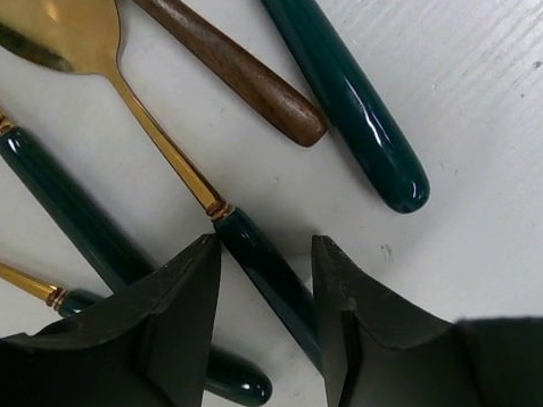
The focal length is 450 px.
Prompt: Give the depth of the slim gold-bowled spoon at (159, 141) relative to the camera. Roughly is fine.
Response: approximately 13 centimetres

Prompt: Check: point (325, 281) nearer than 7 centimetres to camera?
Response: nope

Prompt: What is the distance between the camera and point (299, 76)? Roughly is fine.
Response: approximately 13 centimetres

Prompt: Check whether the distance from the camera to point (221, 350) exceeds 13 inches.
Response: nope

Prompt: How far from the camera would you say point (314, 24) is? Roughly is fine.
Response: approximately 11 centimetres

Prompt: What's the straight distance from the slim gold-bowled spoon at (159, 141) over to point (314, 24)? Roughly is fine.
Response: approximately 6 centimetres

